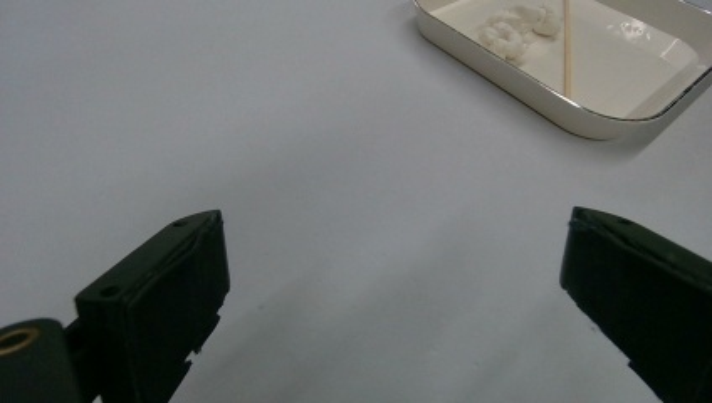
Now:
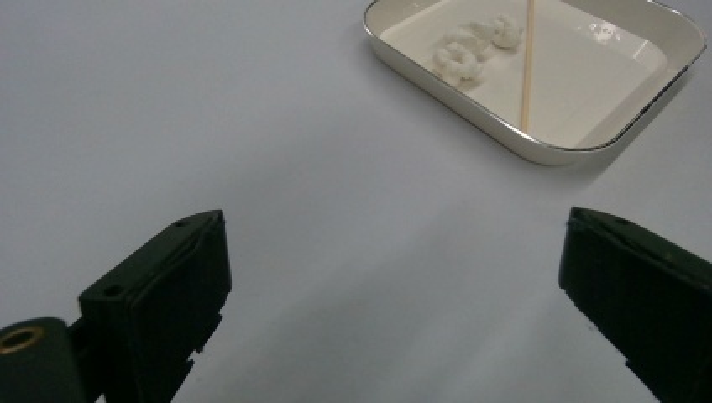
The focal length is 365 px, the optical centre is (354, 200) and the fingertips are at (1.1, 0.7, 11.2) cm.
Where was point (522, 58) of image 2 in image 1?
[561, 45]
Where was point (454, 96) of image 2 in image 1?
[503, 67]
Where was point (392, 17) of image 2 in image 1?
[438, 0]
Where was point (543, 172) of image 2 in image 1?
[586, 146]
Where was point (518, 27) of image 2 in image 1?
[559, 15]
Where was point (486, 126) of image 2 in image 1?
[531, 99]
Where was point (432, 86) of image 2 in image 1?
[480, 60]
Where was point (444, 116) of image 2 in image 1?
[489, 89]
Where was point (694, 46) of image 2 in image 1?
out of view
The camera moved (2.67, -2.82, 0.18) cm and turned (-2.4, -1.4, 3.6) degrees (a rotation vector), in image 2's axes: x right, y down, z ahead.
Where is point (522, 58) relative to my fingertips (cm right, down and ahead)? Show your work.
Same point in image 1: (561, 45)
Lens distortion: small
With the camera's turn undone = (561, 45) rotated by (2.4, 1.4, -3.6) degrees = (566, 11)
Disparity in y = 11 − 58 = -47 px
Pixels from centre = 11 − 200 = -189 px
Depth = (focal length × move down − pixels from centre × move ahead) ÷ disparity = (365 × (-2.82) − (-189) × 0.18) ÷ (-47) = (-1029.3 − (-34.02)) ÷ (-47) = -995.28 ÷ (-47) = 21.2 cm
Right of the camera ≈ 9.9 cm
Down from the camera ≈ -8.3 cm
From the fingertips = (right, down, depth) − fingertips = (9.9, -8.3, 21.2) − (1.1, 0.7, 11.2) = (8.8, -9.0, 10.0) cm
Between the fingers? no
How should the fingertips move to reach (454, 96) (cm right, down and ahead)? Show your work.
Same point in image 1: (503, 67)
Lens distortion: small
With the camera's turn undone = (503, 67) rotated by (2.4, 1.4, -3.6) degrees = (507, 38)
Disparity in y = 38 − 96 = -58 px
Pixels from centre = 38 − 200 = -162 px
Depth = (focal length × move down − pixels from centre × move ahead) ÷ disparity = (365 × (-2.82) − (-162) × 0.18) ÷ (-58) = (-1029.3 − (-29.16)) ÷ (-58) = -1000.14 ÷ (-58) = 17.2 cm
Right of the camera = (x − centre x) × depth ÷ focal length = (454 − 354) × 17.2 ÷ 365 = 4.7 cm
Down from the camera = (y − centre y) × depth ÷ focal length = (96 − 200) × 17.2 ÷ 365 = -4.9 cm
From the fingertips = (right, down, depth) − fingertips = (4.7, -4.9, 17.2) − (1.1, 0.7, 11.2) = (3.6, -5.6, 6.0) cm
Between the fingers? no
